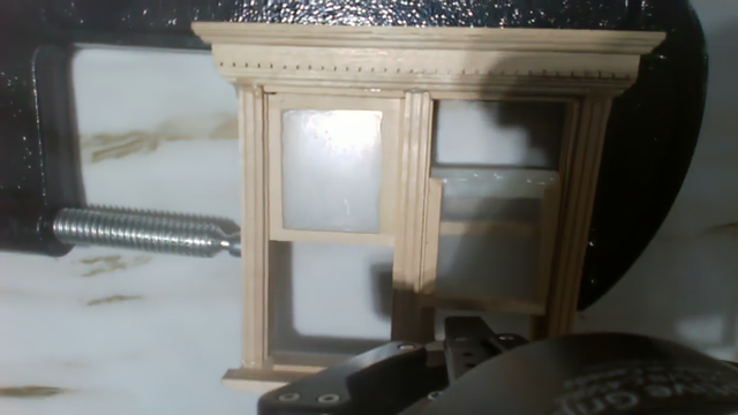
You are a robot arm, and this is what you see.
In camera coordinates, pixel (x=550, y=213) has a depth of 20 centimeters.
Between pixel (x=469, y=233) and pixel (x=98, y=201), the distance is 17 centimeters.
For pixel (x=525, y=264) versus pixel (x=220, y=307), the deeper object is pixel (x=220, y=307).
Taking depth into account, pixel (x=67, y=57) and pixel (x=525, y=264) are 21 centimeters apart.
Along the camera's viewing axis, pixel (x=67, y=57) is 22 centimeters out.
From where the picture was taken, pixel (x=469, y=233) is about 21 centimeters away.
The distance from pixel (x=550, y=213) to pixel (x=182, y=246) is 15 centimeters.
